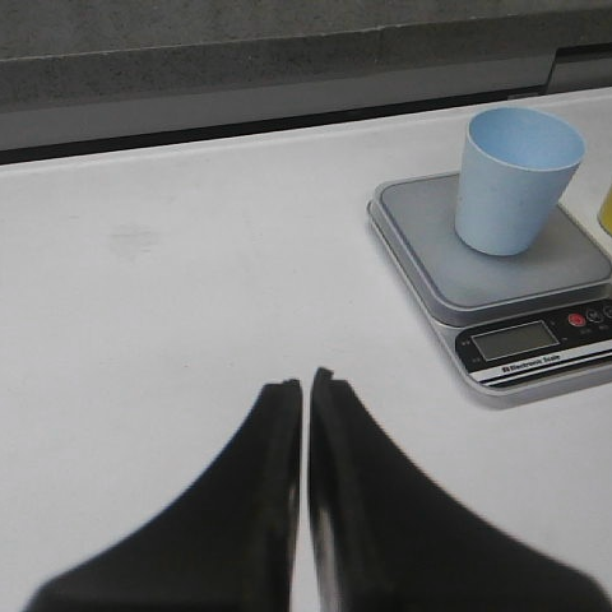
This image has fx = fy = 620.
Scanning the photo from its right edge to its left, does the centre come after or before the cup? After
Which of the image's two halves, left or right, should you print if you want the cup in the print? Right
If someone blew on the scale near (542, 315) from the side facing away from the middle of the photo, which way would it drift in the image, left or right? Left
